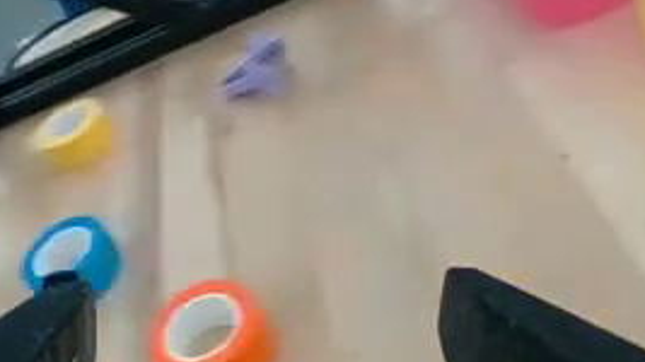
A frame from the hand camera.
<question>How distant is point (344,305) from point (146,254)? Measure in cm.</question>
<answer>About 15.1 cm.</answer>
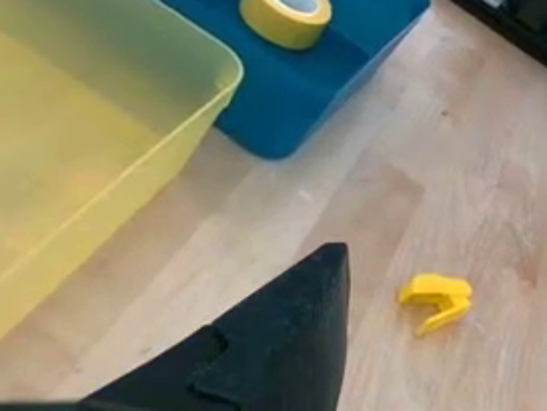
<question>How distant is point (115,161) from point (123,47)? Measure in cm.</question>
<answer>About 6.0 cm.</answer>
